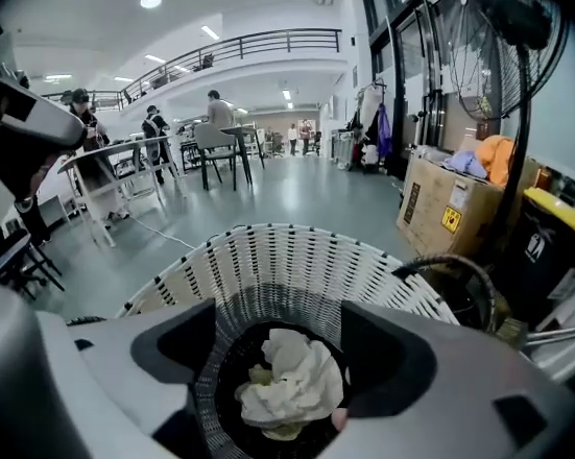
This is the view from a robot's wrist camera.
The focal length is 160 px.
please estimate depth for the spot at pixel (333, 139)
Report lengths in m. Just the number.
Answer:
3.8
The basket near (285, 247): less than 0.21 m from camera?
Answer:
no
